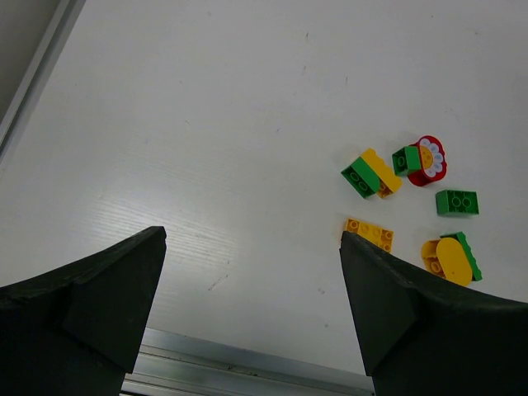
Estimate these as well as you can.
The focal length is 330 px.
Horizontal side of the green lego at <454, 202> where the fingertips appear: left
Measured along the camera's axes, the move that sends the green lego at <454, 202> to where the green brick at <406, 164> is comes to 0.072 m to the left, 0.050 m up and 0.014 m back.
